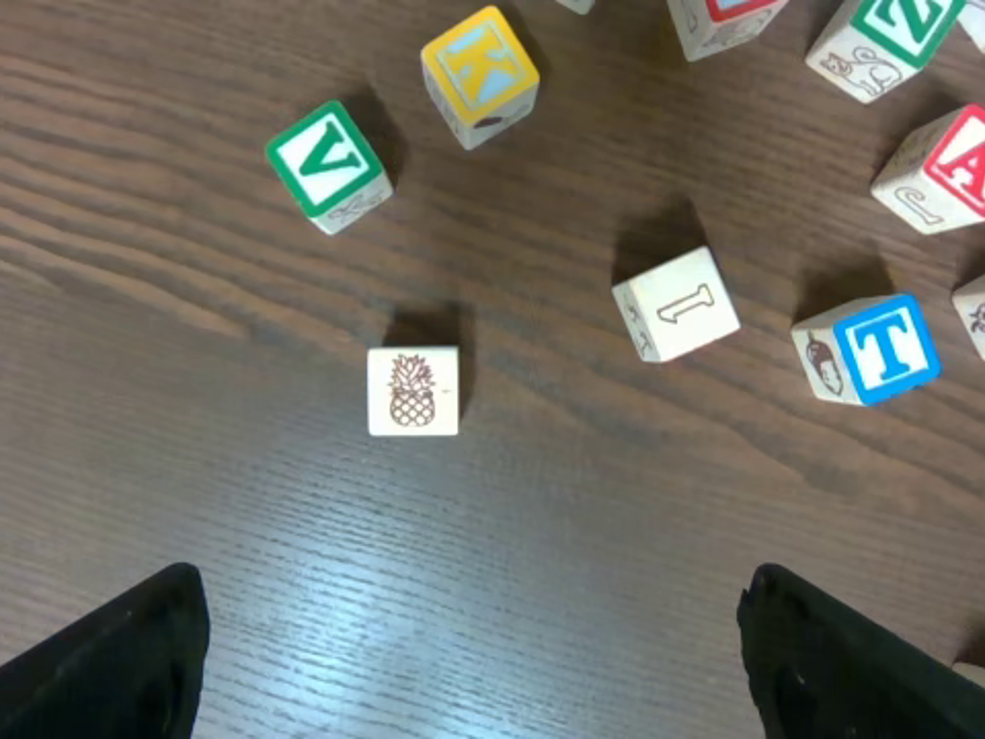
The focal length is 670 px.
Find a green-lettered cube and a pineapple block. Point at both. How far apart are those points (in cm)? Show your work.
Green-lettered cube: at (329, 167), depth ≈ 22.2 cm
Pineapple block: at (411, 370), depth ≈ 22.4 cm
Offset in the image plane ≈ 7.3 cm
Depth offset = 22.4 - 22.2 = 0.2 cm
Distance = sqrt(offset in the image plane^2 + depth offset^2) = sqrt(7.3^2 + 0.2^2) = 7.3 cm
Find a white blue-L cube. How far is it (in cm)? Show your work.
Location: (867, 352)
Edge pixels: (848, 304), (887, 400)
Size in pixels = sqrt((887 - 848)^2 + (400 - 304)^2) = 104 px
Actual size ≈ 3.5 cm
Distance = focal length * actual size / size in pixels = 670 * 3.5 / 104 = 22.5 cm
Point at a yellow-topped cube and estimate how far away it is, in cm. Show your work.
Location: (479, 72)
Edge pixels: (438, 104), (525, 49)
Size in pixels = sqrt((525 - 438)^2 + (104 - 49)^2) = 103 px
Actual size ≈ 3.4 cm
Distance = focal length * actual size / size in pixels = 670 * 3.4 / 103 = 22.1 cm
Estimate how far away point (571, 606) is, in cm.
25.7
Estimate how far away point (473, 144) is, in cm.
24.6
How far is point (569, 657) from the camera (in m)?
0.258
